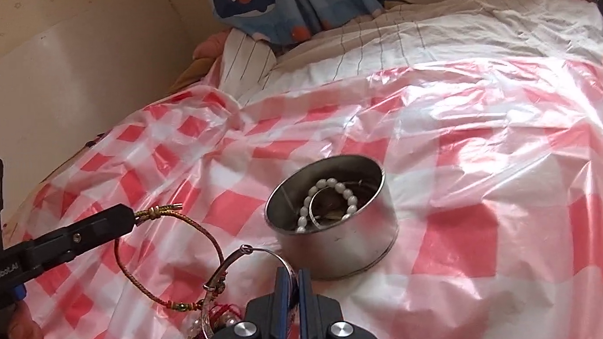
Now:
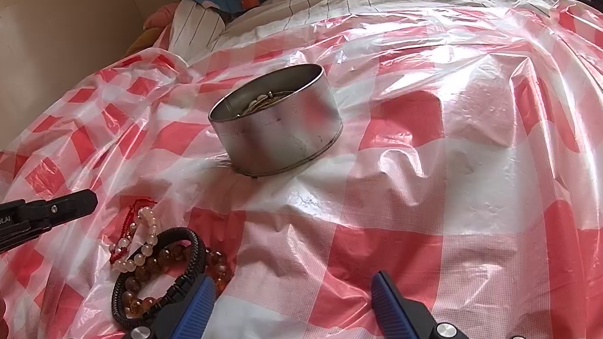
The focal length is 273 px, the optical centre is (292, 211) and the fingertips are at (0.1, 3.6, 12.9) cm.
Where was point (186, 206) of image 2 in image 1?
[242, 300]
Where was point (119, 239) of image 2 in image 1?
[175, 315]
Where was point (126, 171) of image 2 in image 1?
[179, 237]
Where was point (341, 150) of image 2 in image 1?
[395, 268]
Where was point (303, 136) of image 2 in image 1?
[360, 250]
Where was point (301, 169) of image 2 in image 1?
[355, 282]
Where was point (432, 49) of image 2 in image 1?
[493, 133]
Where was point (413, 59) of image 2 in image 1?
[474, 147]
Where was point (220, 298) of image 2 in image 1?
out of view
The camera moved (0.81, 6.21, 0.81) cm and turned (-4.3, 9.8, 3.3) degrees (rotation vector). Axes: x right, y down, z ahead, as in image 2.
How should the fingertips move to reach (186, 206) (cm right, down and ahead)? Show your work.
In image 1: (242, 300)
Lens distortion: too large to triangulate
Estimated depth ~ 19.2 cm
Right of the camera ~ -7.8 cm
Down from the camera ~ -0.4 cm
From the fingertips = (right, down, depth) - fingertips = (-7.8, -0.4, 19.2) - (0.1, 3.6, 12.9) = (-7.9, -4.0, 6.3) cm
Would closing now pinch that exact spot? no
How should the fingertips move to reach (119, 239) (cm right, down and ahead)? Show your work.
In image 1: (175, 315)
Lens distortion: too large to triangulate
Estimated depth ~ 19.4 cm
Right of the camera ~ -14.4 cm
Down from the camera ~ 2.3 cm
From the fingertips = (right, down, depth) - fingertips = (-14.4, 2.3, 19.4) - (0.1, 3.6, 12.9) = (-14.5, -1.3, 6.5) cm
Would closing now pinch that exact spot? no
